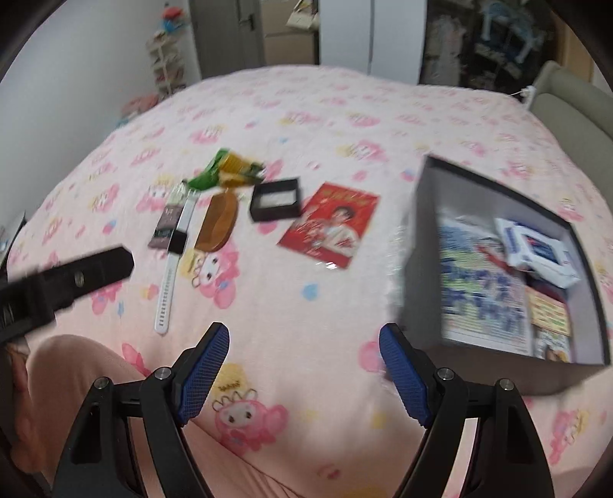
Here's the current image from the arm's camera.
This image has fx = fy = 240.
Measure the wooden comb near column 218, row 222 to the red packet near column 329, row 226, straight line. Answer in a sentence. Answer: In the real scene, the wooden comb near column 218, row 222 and the red packet near column 329, row 226 are separated by 15.3 cm, point to point.
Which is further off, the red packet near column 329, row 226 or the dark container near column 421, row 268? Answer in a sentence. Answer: Comparing the dark container near column 421, row 268 and the red packet near column 329, row 226, the more distant object is the red packet.
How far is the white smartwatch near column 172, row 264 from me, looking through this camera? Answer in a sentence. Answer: From where the picture was taken, the white smartwatch near column 172, row 264 is about 27.5 cm away.
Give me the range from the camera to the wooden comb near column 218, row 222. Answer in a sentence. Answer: The wooden comb near column 218, row 222 has a depth from the camera of 31.3 cm.
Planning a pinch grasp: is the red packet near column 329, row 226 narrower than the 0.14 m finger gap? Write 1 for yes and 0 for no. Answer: 1
